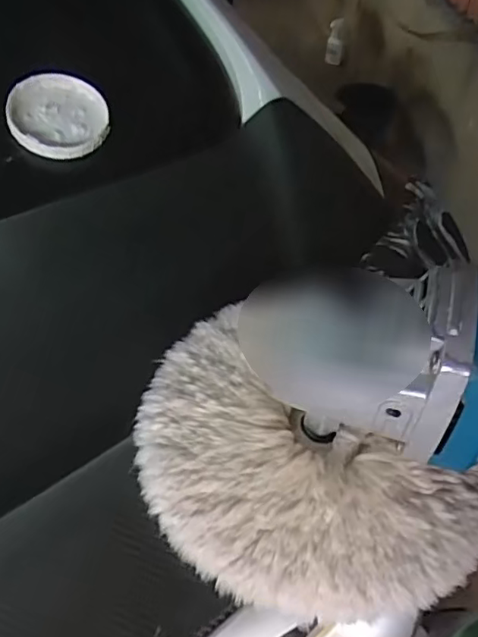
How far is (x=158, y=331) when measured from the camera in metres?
0.643

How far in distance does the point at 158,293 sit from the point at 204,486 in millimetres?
307

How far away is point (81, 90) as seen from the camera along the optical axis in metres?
0.592

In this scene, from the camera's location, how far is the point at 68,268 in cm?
60.6

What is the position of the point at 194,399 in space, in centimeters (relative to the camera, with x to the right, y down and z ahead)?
(-2.8, 5.1, 37.9)

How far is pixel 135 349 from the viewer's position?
66.2 centimetres

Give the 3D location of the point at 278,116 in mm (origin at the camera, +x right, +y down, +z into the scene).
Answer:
(43, -221, 629)

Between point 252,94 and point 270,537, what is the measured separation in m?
0.558

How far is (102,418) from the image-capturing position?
705mm

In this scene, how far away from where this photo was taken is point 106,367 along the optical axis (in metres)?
0.678

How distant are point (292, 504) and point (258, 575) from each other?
4.1cm

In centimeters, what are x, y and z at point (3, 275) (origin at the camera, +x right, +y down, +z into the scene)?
(-24.5, -4.5, 61.6)

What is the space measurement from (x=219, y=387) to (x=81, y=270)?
11.18 inches

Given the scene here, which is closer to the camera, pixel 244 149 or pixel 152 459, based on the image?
pixel 152 459

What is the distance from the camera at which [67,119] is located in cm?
58.4

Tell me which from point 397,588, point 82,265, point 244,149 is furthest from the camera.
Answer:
point 244,149

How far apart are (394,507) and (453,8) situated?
2264mm

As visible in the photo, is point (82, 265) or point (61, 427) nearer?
point (82, 265)

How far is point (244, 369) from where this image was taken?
391 millimetres

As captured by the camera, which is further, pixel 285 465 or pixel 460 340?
pixel 285 465

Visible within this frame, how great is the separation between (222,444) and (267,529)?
2.22 inches

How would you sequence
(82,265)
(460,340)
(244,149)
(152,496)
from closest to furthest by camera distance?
1. (460,340)
2. (152,496)
3. (82,265)
4. (244,149)

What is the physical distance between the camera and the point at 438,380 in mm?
263
